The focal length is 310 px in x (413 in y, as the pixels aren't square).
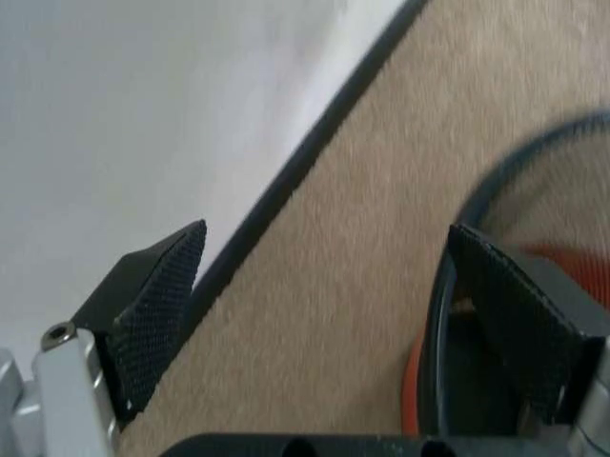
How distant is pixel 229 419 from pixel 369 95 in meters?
0.394

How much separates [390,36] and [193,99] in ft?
1.098

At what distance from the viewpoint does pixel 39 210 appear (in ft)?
0.635

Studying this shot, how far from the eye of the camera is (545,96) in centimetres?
44.4

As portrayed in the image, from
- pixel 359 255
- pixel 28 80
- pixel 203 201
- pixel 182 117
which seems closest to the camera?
pixel 28 80

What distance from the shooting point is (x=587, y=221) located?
0.685ft

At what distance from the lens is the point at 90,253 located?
0.237 metres

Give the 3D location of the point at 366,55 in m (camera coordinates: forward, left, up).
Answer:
(0.434, -0.089, 0.185)

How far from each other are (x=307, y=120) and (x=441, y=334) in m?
0.298

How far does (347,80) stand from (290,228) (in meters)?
0.172

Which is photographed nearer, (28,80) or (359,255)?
(28,80)

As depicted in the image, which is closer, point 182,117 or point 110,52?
point 110,52

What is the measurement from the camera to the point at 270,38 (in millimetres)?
282

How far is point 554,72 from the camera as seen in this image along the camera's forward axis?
45.2 centimetres

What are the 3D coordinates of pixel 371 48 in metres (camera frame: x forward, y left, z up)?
(0.435, -0.096, 0.194)

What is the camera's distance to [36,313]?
224mm

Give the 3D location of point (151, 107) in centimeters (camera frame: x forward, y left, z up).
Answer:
(22.2, 11.0, 6.7)

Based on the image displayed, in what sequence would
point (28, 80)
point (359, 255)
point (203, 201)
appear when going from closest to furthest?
1. point (28, 80)
2. point (203, 201)
3. point (359, 255)

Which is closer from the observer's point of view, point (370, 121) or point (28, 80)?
point (28, 80)

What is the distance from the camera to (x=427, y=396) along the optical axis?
5.26 inches

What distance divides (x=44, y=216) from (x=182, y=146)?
0.102 m

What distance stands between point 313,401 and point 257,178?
21.2 cm

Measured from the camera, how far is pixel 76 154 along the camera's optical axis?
196mm
